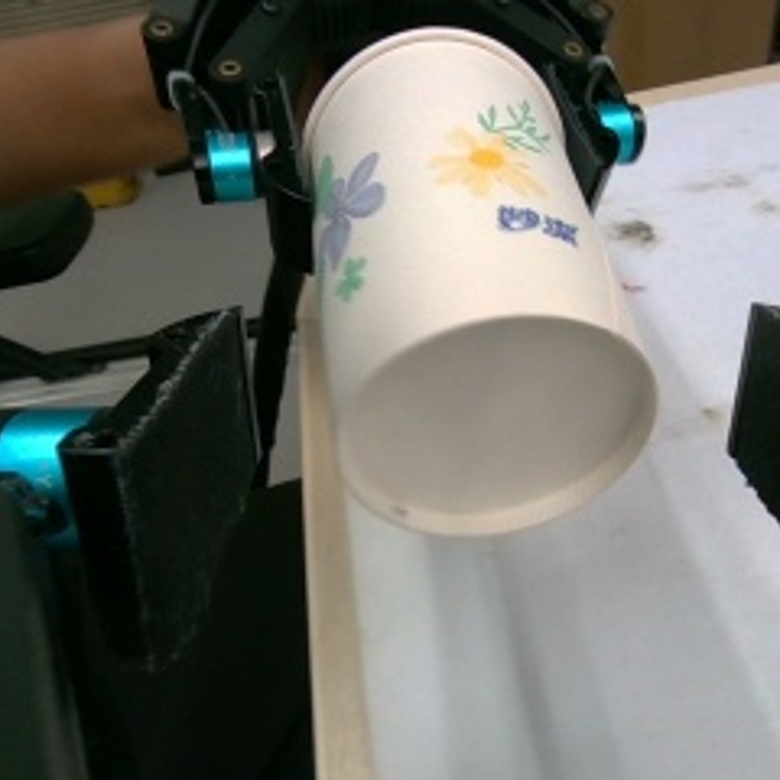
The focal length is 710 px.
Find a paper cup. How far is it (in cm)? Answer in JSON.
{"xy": [489, 372], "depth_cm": 10.7}
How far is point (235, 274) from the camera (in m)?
1.638
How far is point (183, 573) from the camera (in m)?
0.084
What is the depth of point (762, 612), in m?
0.203
